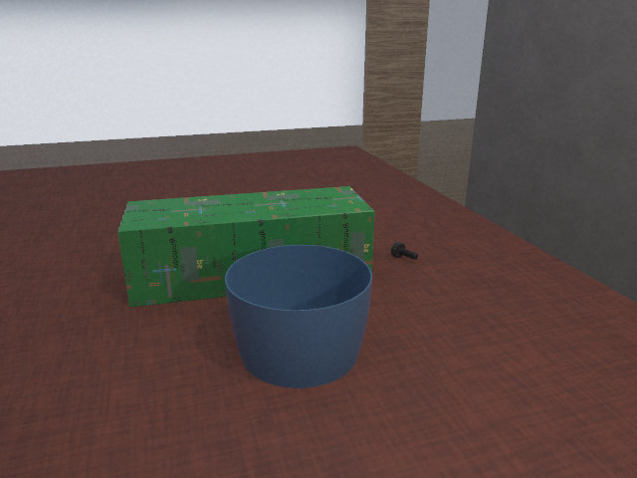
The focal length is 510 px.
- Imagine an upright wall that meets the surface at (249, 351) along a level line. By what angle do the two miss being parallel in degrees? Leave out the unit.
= 9
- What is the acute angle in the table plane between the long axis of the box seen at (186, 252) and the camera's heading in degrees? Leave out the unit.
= 77
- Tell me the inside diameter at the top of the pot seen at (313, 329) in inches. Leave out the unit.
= 4.7
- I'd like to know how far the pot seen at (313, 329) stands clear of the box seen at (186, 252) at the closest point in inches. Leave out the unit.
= 2.1
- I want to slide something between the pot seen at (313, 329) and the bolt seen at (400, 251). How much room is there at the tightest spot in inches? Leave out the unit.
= 6.4
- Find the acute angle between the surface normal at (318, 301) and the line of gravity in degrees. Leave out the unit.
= 80
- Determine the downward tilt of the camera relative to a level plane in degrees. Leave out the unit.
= 23
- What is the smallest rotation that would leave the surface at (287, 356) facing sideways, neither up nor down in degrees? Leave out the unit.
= 7
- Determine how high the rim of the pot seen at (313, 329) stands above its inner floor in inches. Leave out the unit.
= 2.7
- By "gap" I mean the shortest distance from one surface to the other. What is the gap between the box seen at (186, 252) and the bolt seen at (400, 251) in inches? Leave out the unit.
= 1.7
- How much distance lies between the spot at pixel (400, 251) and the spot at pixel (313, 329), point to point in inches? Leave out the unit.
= 10.8
